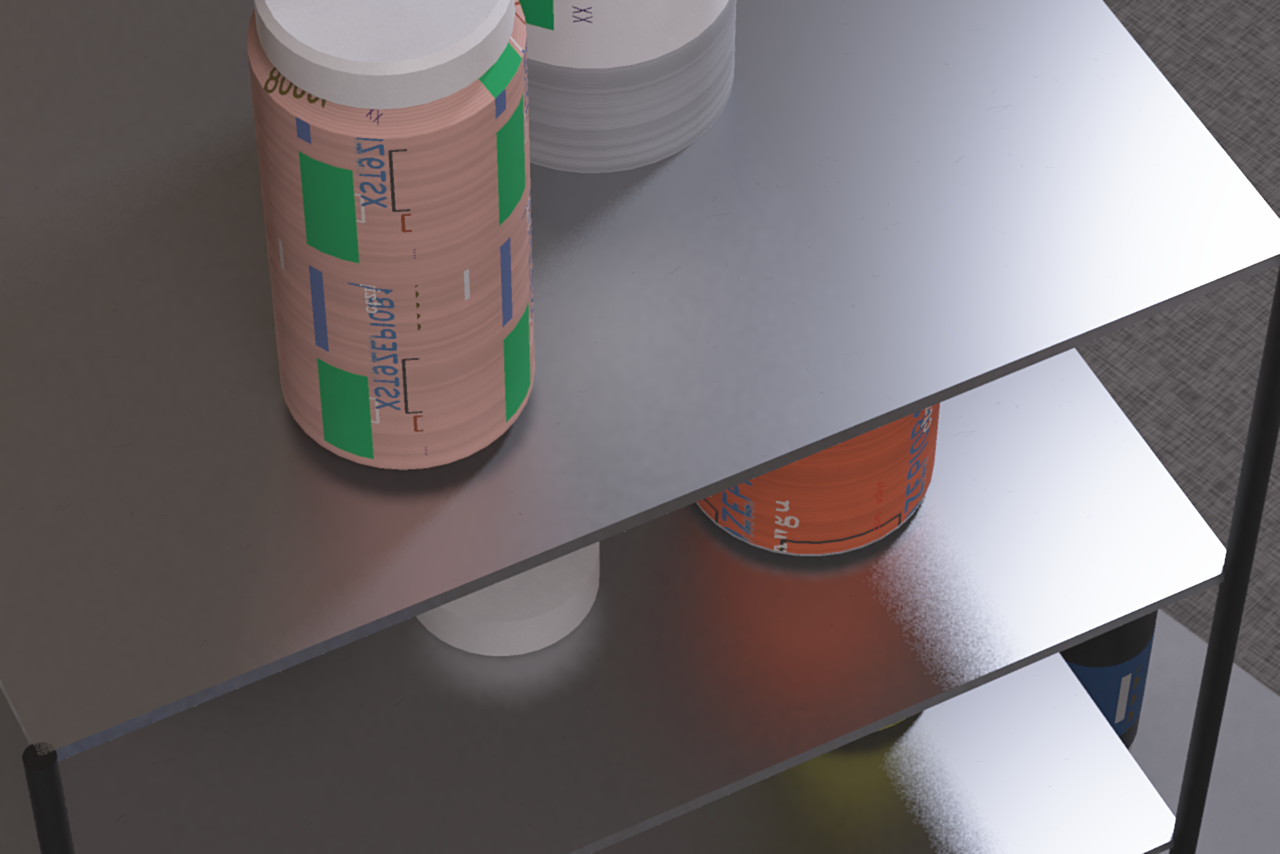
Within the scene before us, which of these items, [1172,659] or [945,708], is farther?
[1172,659]

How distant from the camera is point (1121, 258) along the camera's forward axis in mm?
1092

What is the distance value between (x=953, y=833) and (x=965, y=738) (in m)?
0.036

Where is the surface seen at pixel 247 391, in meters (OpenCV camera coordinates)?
(-0.099, -0.009, 1.063)

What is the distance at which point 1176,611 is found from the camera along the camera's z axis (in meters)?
2.295

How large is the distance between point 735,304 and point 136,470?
0.159 metres

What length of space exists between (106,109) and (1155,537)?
0.325m

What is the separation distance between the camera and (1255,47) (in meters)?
2.558

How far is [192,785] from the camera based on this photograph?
3.793 ft

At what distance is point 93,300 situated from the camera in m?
1.081

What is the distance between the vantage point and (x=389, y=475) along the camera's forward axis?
104.6cm

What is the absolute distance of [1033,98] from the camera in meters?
1.127

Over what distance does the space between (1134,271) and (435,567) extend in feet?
0.663

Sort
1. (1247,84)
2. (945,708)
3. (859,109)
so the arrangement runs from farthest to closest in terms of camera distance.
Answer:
(1247,84) → (945,708) → (859,109)

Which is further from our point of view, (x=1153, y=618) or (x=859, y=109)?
(x=1153, y=618)

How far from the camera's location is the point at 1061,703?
4.411 ft

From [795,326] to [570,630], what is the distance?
0.151 meters

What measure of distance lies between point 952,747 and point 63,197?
0.377 metres

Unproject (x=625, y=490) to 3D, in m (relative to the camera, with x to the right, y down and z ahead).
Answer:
(-0.004, 0.016, 1.044)

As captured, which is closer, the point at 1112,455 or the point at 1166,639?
the point at 1112,455

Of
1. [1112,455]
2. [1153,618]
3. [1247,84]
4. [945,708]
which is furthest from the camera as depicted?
[1247,84]

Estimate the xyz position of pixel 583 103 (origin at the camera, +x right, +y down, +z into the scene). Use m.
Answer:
(-0.015, -0.084, 1.088)

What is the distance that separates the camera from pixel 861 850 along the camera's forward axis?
4.297ft
